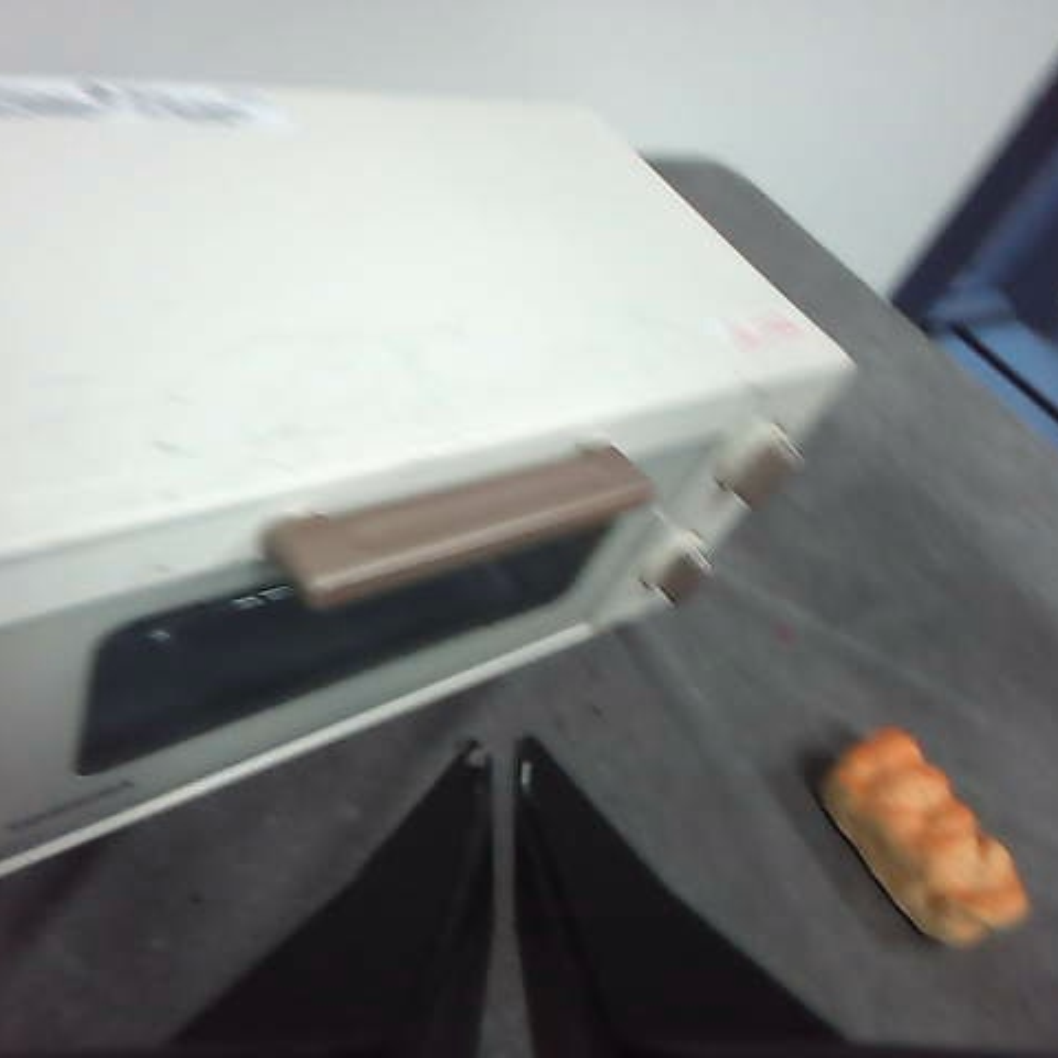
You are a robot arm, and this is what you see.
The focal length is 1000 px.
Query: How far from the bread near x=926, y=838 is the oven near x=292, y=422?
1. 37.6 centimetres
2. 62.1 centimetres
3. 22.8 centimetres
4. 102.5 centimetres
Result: 1. 37.6 centimetres
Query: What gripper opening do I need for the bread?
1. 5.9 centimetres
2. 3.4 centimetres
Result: 1. 5.9 centimetres
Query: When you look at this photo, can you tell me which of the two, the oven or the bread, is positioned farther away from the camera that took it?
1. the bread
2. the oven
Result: 1. the bread
